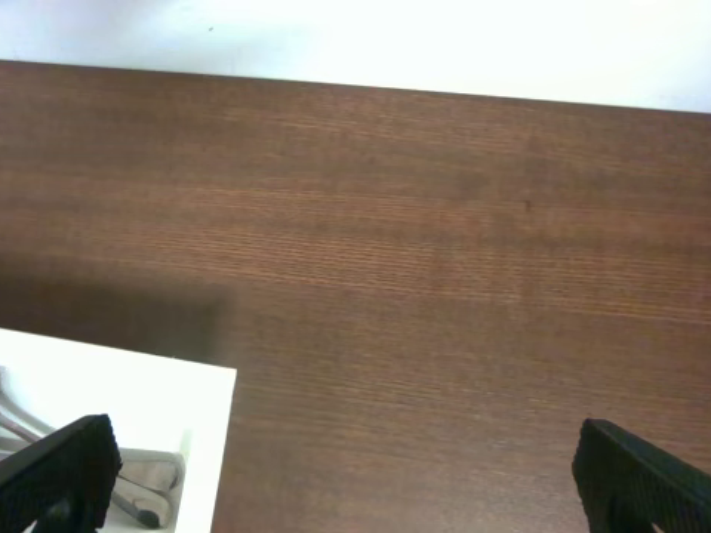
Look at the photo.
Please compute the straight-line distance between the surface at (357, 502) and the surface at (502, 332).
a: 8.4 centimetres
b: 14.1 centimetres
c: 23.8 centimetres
b
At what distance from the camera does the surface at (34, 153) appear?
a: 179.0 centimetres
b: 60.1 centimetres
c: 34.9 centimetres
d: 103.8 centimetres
c
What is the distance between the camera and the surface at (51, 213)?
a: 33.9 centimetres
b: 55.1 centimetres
a
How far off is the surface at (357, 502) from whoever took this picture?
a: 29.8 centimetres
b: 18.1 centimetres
a
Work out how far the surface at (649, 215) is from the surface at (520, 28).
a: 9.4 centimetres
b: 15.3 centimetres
b
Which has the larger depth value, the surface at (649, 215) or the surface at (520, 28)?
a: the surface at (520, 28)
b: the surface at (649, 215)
b
